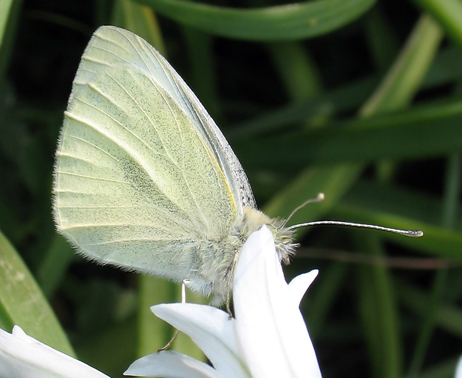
Query: The white flower seen at <250, 329> or the surface at <149, 229>, which one's closer?
[a] the white flower seen at <250, 329>
[b] the surface at <149, 229>
Result: [a]
Query: How far is the surface at <113, 116> from where the picture was taken?
[a] 102 mm
[b] 213 mm
Result: [a]
Query: the depth at the surface at <98, 133>?
[a] 407 mm
[b] 161 mm
[c] 256 mm
[d] 101 mm
Result: [d]
Query: Depth to the surface at <62, 150>, please.
[a] 69 mm
[b] 99 mm
Result: [b]
